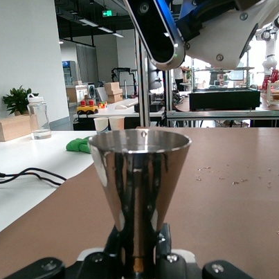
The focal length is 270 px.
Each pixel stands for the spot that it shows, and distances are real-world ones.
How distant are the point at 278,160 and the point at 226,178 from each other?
0.22m

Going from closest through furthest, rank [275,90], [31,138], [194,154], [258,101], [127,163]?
[127,163]
[194,154]
[31,138]
[258,101]
[275,90]

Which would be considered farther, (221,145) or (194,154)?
(221,145)

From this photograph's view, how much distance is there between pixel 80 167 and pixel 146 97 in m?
0.66

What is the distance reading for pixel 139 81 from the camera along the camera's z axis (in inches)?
53.96

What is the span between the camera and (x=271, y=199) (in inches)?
20.74

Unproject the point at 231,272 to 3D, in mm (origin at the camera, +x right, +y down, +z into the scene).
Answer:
(38, 55, 106)

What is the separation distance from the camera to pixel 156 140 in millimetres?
145

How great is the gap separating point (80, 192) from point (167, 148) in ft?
1.74

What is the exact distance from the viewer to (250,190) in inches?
22.59

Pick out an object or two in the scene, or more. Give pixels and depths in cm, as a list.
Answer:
- steel jigger (139,181): 11.7 cm

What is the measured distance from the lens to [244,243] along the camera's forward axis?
39.5cm

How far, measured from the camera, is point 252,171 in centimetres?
68.4

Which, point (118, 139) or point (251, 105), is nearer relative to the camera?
point (118, 139)

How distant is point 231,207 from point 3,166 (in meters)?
0.74

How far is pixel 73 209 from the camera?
1.804 ft

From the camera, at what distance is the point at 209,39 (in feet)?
0.67

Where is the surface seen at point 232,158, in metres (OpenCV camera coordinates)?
(0.286, 0.058, 0.806)
